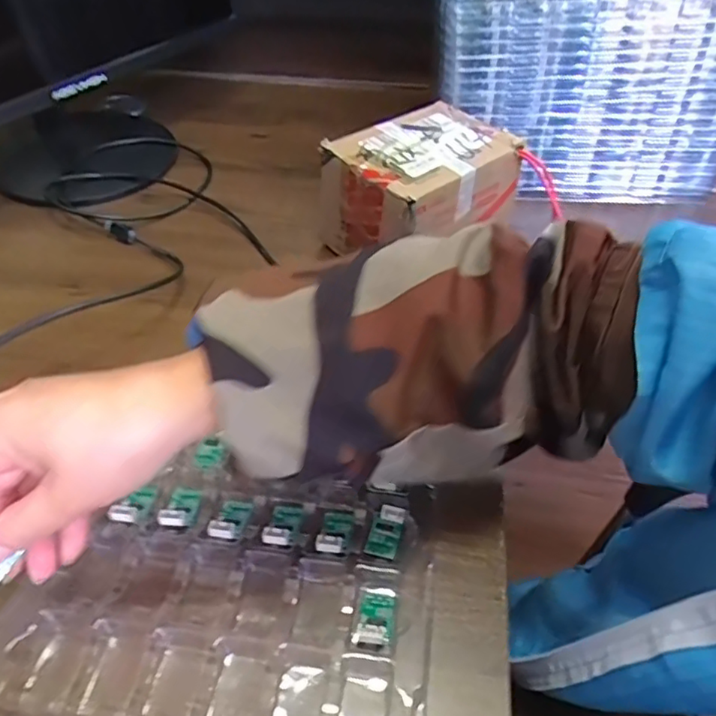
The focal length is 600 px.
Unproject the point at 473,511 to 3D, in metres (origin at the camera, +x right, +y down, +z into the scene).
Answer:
(0.069, 0.092, 0.358)

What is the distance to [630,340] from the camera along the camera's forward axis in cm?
24.4

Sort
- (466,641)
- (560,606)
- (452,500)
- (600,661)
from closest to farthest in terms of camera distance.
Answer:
(600,661) → (466,641) → (452,500) → (560,606)

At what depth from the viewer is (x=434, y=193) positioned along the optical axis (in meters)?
0.445

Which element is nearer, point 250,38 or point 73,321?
point 73,321

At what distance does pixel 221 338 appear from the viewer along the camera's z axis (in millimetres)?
250

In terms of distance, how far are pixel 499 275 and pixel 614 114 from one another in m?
0.379

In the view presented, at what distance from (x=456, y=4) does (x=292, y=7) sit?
0.373m

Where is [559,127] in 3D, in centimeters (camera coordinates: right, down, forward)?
(19.1, -21.8, 56.3)

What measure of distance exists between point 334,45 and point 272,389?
736 millimetres

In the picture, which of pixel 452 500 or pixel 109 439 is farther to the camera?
pixel 452 500

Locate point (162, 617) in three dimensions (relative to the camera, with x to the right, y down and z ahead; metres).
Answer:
(-0.102, 0.135, 0.310)

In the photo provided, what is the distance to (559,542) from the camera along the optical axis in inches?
45.56

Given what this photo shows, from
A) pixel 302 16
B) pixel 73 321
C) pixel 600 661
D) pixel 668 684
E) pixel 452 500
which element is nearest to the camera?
pixel 668 684

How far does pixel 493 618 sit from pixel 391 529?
0.231ft

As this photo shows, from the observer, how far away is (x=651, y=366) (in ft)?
0.776

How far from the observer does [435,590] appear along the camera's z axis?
1.053 feet

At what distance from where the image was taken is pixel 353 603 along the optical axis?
298 mm

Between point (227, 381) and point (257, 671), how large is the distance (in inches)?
5.98

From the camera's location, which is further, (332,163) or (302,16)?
(302,16)

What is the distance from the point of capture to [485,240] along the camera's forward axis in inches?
11.37

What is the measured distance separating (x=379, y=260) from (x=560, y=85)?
37.0 cm

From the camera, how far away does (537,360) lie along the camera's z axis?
27.7cm
